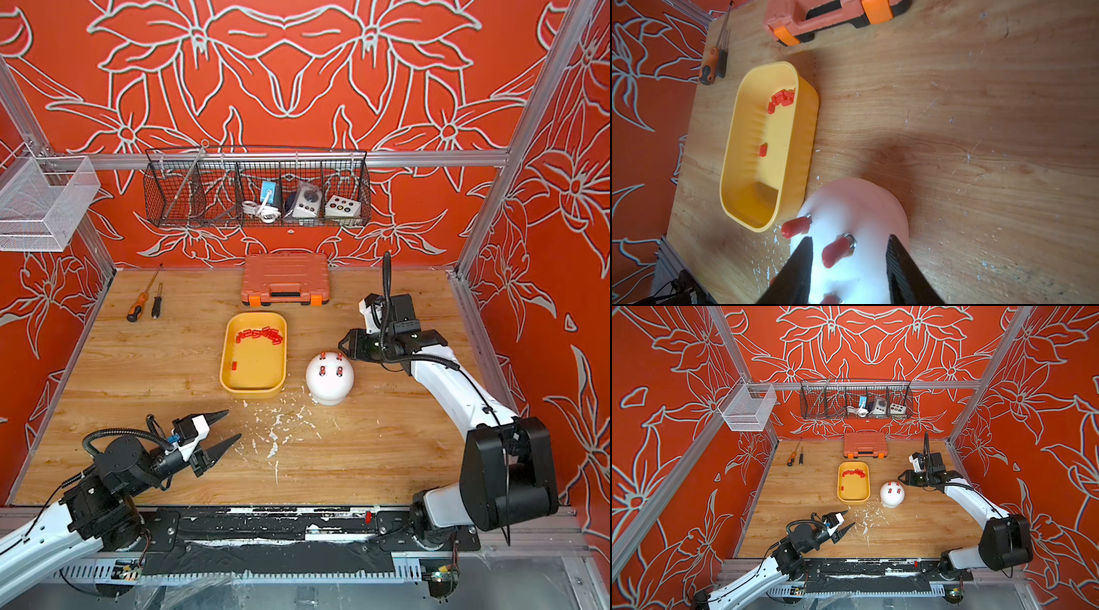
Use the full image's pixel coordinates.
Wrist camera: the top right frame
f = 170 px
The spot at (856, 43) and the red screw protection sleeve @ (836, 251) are 11.3 in apart.
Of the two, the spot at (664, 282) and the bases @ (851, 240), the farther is the spot at (664, 282).
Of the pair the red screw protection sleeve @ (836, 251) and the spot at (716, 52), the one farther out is the spot at (716, 52).
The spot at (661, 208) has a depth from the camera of 23.3 in.
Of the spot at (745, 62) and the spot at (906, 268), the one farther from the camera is the spot at (745, 62).
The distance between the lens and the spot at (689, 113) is 24.8 in.
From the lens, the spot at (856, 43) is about 11.2 in away.
